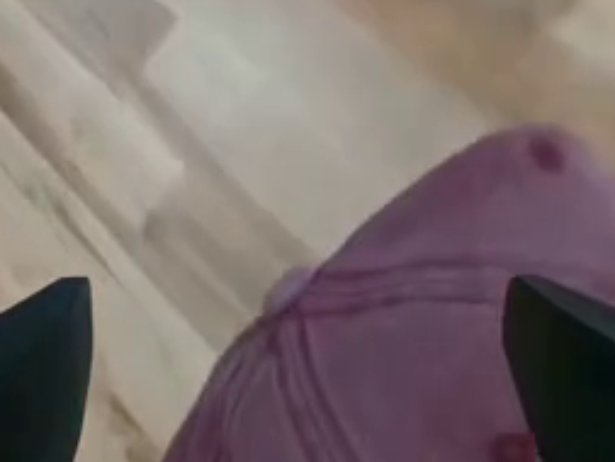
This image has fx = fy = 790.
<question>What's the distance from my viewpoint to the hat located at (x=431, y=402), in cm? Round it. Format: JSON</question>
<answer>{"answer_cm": 18}</answer>
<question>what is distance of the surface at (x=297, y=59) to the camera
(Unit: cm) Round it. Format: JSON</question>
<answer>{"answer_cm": 31}</answer>
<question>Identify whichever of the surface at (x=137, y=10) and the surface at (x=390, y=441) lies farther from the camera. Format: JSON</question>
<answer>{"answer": "surface at (x=137, y=10)"}</answer>
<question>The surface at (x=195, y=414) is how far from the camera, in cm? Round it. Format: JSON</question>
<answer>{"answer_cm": 23}</answer>
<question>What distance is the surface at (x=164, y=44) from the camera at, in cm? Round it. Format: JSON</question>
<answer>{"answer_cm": 33}</answer>
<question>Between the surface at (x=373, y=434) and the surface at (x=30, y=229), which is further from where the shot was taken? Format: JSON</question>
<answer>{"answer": "surface at (x=30, y=229)"}</answer>
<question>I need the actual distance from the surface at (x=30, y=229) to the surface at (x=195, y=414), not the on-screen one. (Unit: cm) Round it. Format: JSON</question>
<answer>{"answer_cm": 16}</answer>
